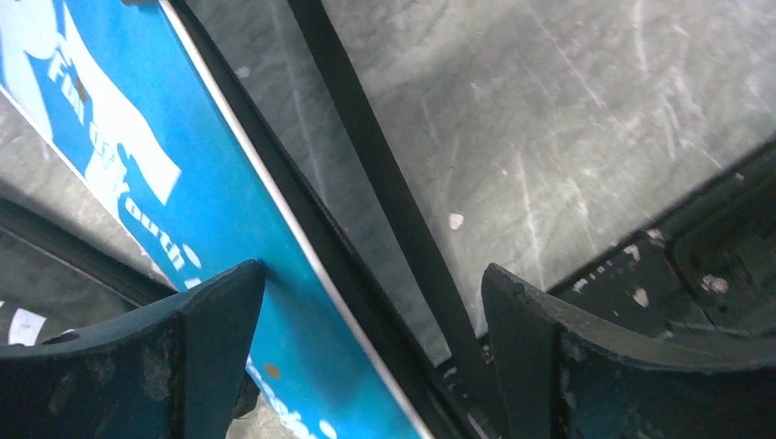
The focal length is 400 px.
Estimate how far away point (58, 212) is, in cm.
24.3
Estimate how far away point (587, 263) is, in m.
0.258
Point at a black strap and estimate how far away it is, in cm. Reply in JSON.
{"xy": [329, 55], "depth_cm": 24.0}
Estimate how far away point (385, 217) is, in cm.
25.0
